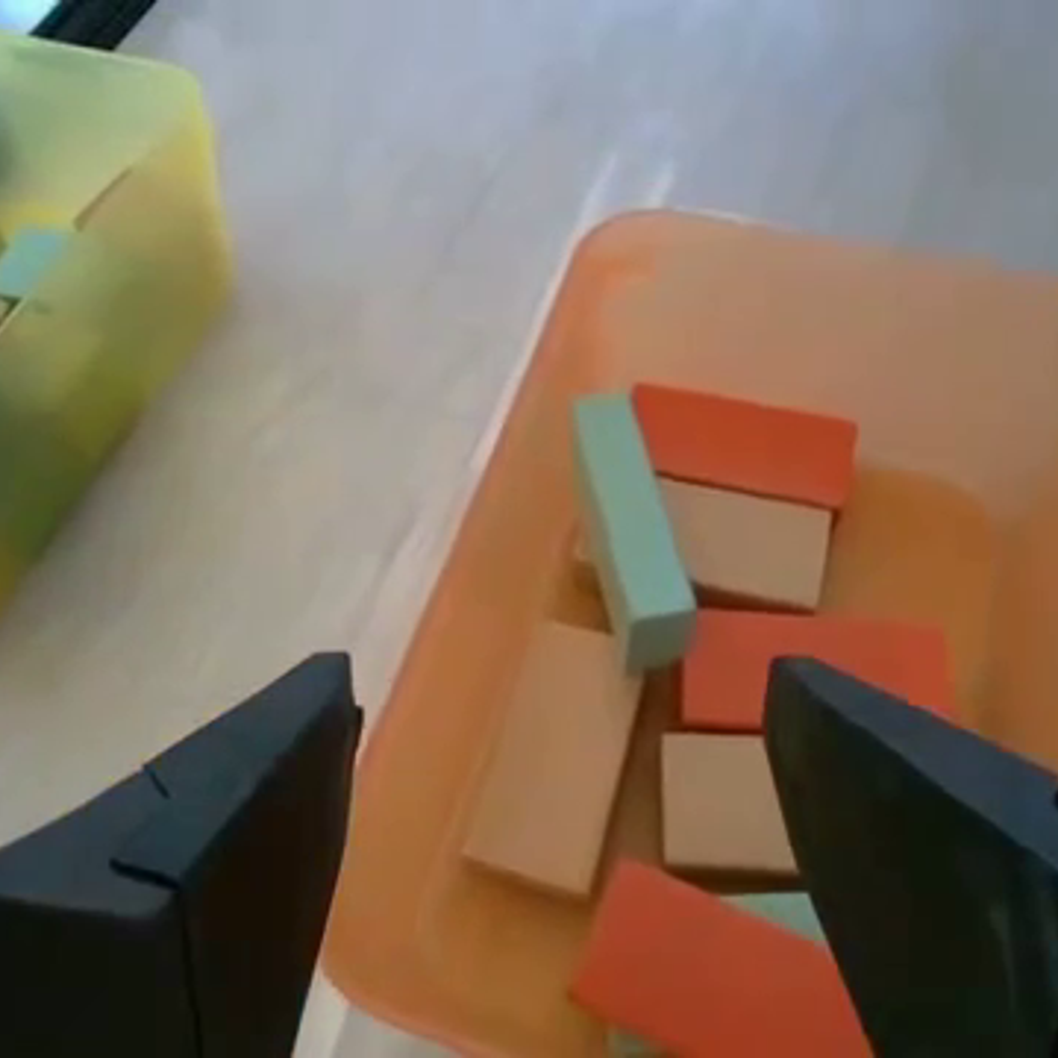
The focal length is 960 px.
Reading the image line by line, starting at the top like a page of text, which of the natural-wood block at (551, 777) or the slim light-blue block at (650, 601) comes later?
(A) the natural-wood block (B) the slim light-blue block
(A)
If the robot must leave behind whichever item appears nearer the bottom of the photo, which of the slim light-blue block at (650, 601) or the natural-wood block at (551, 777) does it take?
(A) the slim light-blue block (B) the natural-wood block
(A)
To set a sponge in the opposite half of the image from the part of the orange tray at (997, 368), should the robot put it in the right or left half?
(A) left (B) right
(A)
